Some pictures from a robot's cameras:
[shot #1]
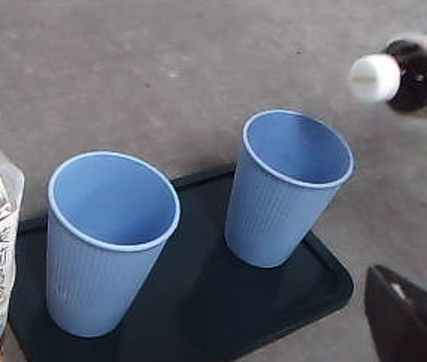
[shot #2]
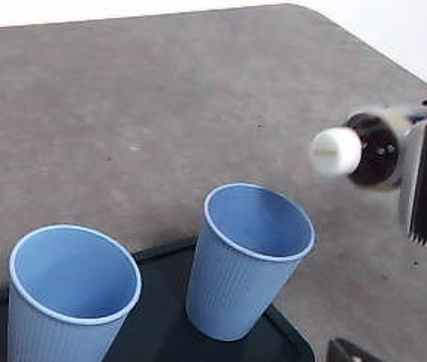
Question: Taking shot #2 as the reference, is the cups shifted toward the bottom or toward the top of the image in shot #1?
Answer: toward the top

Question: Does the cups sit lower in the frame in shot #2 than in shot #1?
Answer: yes

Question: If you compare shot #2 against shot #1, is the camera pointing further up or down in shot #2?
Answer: up

